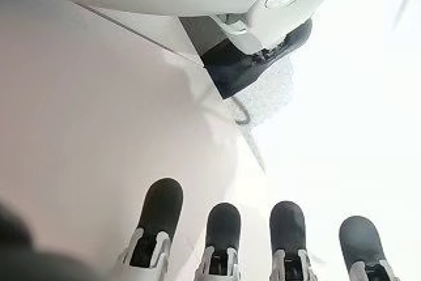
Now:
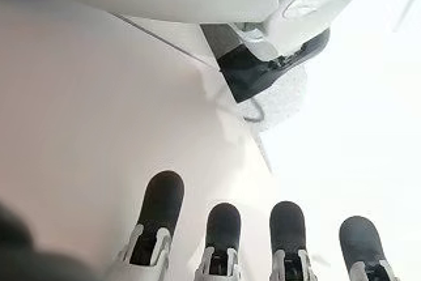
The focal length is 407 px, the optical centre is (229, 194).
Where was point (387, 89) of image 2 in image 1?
[373, 77]
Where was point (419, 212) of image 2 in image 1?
[411, 198]
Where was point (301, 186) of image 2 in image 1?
[295, 183]
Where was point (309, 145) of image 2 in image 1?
[298, 137]
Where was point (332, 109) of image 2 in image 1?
[319, 100]
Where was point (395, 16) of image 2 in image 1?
[376, 3]
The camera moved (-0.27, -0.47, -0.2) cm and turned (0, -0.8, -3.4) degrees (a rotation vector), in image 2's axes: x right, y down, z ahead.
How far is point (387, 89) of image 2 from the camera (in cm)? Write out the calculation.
Match in image 1: (373, 77)
Lens distortion: small
Without the rotation = (373, 77) rotated by (0, 0.8, 3.4) degrees = (386, 85)
Disparity in y = 85 - 89 = -4 px, too small to triangulate
Depth ≈ 54.4 cm
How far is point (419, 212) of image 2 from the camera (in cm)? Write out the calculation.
Match in image 1: (411, 198)
Lens distortion: too large to triangulate
Depth ≈ 56.8 cm
